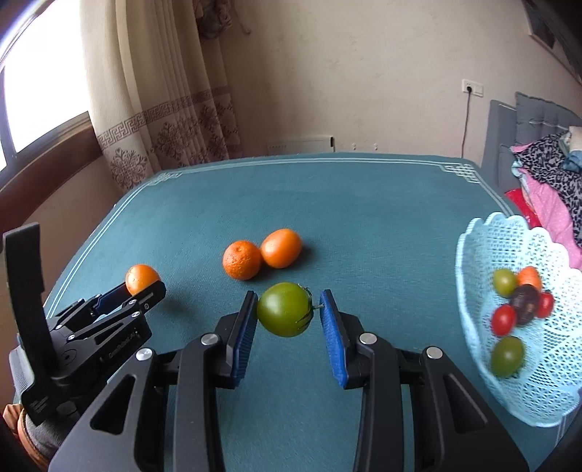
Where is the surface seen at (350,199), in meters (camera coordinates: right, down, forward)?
(0.085, -0.055, 0.299)

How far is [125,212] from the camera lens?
360 millimetres

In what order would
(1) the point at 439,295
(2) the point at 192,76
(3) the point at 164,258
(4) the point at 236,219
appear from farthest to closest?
(2) the point at 192,76 → (4) the point at 236,219 → (3) the point at 164,258 → (1) the point at 439,295

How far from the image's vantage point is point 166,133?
0.614 meters

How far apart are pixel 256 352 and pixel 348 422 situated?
9.2 cm

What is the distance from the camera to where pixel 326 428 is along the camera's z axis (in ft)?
0.369

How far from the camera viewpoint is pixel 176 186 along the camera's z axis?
1.337ft

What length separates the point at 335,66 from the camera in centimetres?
95.7

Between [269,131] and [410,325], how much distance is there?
4.530 ft

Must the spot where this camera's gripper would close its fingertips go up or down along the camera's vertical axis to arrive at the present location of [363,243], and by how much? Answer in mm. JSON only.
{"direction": "up", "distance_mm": 32}

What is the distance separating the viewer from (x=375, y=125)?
45.36 inches

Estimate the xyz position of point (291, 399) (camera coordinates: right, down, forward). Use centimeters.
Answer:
(0.2, 11.7, 13.3)

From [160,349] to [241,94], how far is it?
1394 millimetres

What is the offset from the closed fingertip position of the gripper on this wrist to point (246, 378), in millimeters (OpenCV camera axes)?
(-34, 72, 19)

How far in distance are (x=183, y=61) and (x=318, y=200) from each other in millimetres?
952

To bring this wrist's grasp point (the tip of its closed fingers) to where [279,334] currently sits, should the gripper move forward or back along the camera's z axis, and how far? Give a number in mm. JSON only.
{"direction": "back", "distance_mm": 20}

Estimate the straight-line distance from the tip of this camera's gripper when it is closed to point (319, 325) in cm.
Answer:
6.4

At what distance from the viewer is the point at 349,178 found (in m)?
0.342

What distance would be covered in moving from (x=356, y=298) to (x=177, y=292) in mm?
183

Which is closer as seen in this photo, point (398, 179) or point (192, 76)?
point (398, 179)

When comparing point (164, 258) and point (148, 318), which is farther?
point (164, 258)

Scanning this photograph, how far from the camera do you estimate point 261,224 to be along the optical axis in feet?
0.923

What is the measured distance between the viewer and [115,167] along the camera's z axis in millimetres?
497

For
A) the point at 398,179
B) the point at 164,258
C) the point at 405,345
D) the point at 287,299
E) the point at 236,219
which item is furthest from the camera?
the point at 398,179

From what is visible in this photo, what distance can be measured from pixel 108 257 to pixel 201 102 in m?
0.878

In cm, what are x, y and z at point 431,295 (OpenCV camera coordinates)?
(13.4, 5.2, 17.5)
